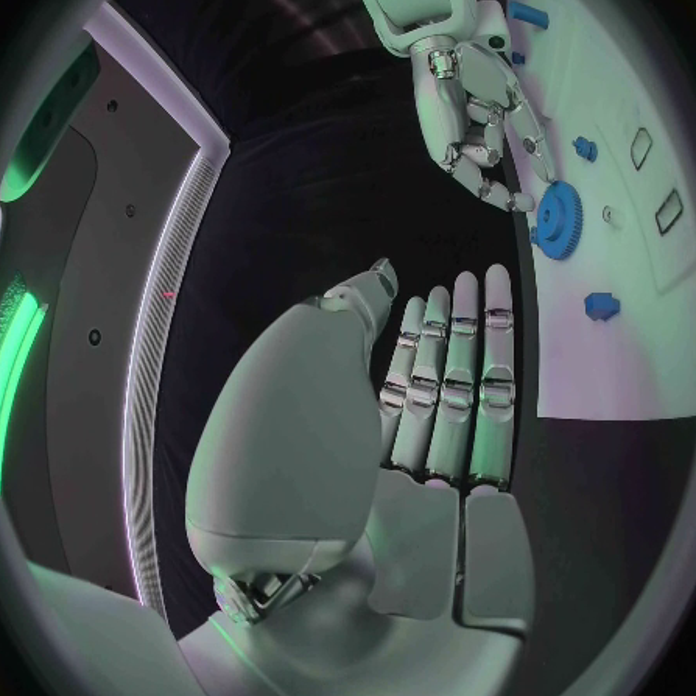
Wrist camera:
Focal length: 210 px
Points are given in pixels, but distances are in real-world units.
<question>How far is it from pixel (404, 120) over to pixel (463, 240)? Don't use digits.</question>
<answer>sixty-one centimetres</answer>
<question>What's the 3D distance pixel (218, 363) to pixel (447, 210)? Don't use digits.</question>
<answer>one hundred five centimetres</answer>
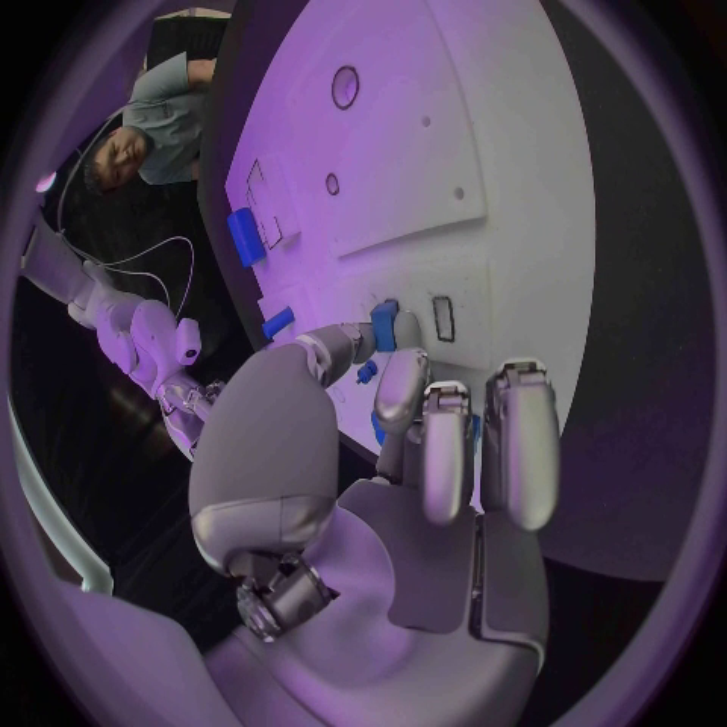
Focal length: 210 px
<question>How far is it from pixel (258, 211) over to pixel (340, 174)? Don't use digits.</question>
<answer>thirteen centimetres</answer>
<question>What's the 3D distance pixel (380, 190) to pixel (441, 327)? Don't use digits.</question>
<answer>eight centimetres</answer>
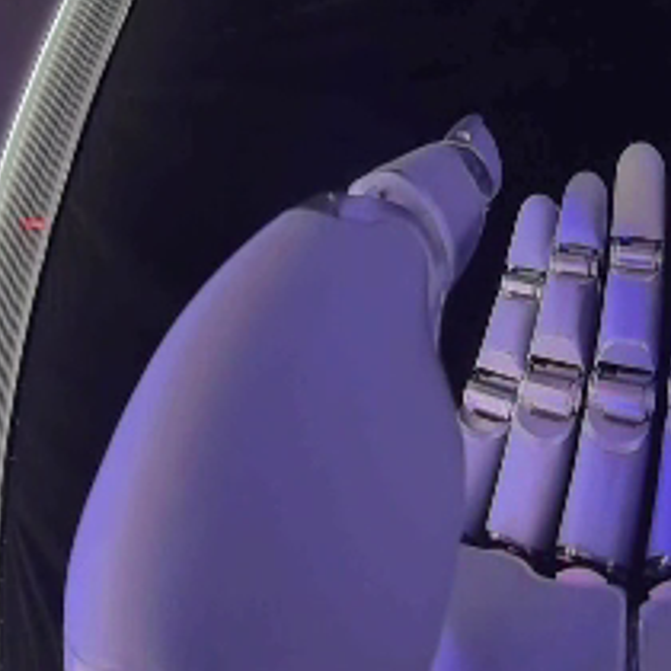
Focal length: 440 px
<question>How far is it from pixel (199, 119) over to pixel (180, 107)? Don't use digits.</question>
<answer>ten centimetres</answer>
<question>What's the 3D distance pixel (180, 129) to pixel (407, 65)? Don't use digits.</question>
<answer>fifty-eight centimetres</answer>
